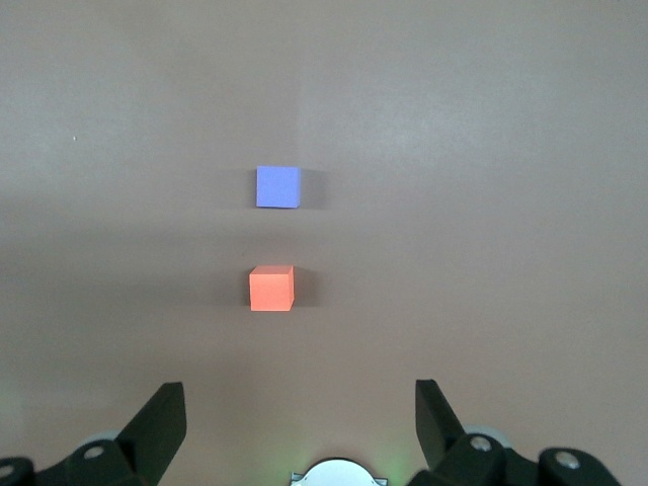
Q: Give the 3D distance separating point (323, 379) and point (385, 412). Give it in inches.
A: Approx. 5.1 in
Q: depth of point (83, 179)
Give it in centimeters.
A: Approx. 65.9 cm
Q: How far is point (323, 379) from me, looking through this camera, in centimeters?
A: Approx. 70.5 cm
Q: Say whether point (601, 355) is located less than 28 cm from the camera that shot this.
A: Nope
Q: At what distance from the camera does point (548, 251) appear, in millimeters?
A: Approx. 642 mm
